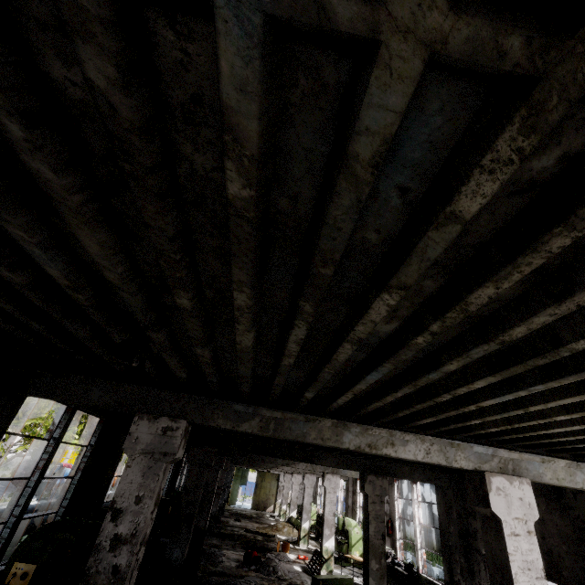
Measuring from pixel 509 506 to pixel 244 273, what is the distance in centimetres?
606

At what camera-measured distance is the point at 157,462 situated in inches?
177

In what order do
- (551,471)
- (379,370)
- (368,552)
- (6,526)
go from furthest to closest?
(368,552) > (6,526) > (551,471) > (379,370)

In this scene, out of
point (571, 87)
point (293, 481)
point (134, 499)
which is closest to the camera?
point (571, 87)

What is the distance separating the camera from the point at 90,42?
3.31ft

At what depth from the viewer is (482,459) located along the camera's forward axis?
523cm

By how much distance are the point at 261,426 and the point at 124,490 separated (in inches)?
84.5

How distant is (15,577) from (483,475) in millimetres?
8901

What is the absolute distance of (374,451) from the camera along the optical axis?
5.11 meters

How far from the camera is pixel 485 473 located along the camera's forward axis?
505 centimetres

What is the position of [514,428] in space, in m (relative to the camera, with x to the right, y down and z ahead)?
(3.74, 2.29, 4.94)

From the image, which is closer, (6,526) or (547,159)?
(547,159)

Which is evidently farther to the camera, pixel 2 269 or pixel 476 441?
pixel 476 441

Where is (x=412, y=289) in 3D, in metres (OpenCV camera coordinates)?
(0.91, -0.02, 2.21)

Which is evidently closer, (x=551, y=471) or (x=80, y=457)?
(x=551, y=471)

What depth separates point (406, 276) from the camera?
1832 mm

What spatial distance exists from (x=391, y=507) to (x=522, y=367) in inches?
619

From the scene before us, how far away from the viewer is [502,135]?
1077 millimetres

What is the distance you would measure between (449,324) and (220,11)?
226 centimetres

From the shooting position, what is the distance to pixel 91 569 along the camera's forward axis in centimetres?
380

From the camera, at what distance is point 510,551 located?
452 cm

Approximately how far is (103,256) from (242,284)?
1014mm

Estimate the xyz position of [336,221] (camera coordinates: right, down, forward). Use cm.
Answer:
(23, -37, 153)
